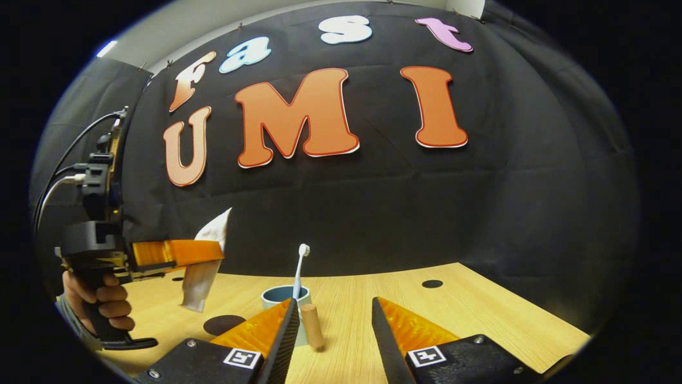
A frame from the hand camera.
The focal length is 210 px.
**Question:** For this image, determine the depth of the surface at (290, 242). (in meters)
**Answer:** about 0.598 m

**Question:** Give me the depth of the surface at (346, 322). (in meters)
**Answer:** about 0.321 m

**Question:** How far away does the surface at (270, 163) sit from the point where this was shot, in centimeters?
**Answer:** about 57.7 cm

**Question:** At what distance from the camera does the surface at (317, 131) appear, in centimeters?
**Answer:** about 54.7 cm

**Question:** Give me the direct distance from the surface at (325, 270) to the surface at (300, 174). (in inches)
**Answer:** about 13.4 in

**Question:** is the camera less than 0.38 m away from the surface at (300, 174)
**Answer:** nope

